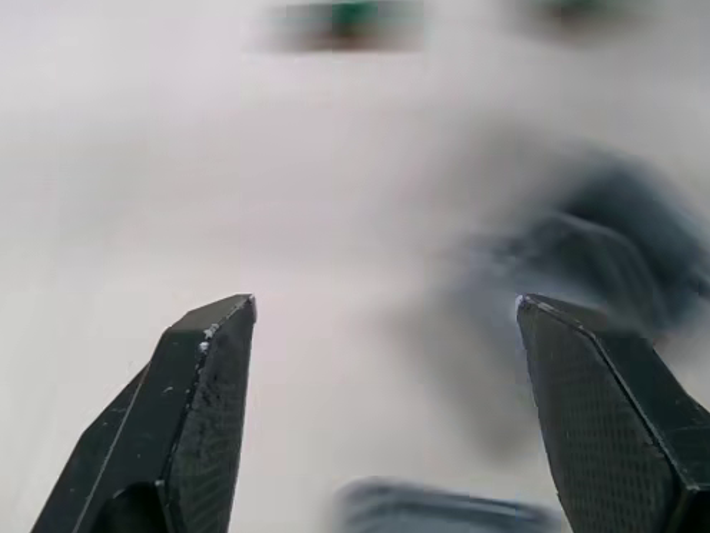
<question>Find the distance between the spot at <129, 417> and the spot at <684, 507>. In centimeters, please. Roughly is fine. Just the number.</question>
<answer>6</answer>
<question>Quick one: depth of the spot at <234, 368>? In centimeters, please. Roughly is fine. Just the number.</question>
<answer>8</answer>
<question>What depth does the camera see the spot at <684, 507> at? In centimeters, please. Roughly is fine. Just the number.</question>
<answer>6</answer>
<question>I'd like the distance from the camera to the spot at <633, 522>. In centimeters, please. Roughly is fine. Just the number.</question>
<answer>6</answer>
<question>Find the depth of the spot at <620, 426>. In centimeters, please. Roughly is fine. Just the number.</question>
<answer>7</answer>
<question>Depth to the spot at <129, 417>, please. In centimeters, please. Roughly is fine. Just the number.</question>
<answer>6</answer>
